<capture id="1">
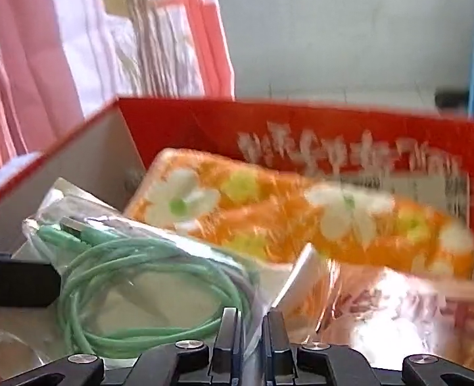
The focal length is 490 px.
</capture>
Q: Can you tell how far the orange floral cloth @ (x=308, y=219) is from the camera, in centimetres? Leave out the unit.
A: 22.3
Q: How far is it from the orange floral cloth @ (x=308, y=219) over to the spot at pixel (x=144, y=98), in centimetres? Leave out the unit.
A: 15.4
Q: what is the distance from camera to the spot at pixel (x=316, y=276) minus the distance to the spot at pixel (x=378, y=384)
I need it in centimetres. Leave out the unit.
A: 8.7
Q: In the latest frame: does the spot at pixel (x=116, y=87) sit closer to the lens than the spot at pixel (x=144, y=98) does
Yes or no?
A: no
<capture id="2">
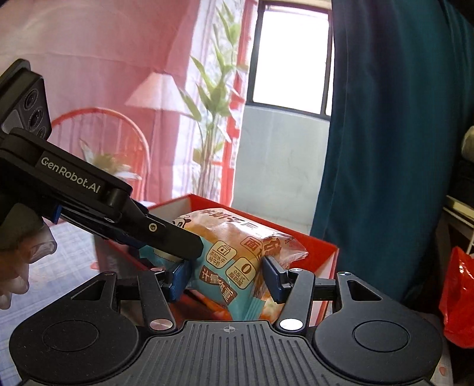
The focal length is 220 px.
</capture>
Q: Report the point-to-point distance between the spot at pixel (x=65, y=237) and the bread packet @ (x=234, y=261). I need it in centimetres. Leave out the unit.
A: 50.3
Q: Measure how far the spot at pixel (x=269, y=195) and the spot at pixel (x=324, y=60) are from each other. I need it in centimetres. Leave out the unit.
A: 147.9
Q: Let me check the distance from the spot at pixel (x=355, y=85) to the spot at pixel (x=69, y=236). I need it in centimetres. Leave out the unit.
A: 72.0
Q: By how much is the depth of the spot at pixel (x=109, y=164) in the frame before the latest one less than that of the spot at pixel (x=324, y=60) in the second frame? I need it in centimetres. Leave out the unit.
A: 131.0
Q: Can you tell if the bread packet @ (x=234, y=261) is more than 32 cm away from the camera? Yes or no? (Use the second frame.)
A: no
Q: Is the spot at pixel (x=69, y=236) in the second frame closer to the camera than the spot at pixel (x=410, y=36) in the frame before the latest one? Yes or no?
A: yes
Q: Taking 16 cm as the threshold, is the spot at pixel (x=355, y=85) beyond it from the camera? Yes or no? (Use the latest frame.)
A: yes
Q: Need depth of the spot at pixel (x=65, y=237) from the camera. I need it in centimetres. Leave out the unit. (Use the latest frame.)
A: 43.1
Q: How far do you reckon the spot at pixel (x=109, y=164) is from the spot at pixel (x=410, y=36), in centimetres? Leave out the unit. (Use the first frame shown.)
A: 179.9
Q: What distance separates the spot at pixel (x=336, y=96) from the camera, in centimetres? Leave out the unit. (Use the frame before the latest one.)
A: 194.9
